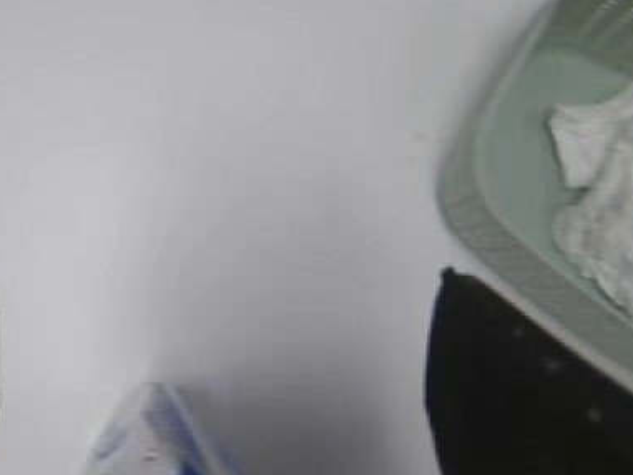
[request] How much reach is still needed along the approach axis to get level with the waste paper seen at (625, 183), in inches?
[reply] 10.9 in.
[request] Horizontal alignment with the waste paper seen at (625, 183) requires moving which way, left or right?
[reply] Right.
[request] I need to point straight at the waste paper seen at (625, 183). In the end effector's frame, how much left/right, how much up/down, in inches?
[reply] 8.3 in to the right, 4.1 in down.
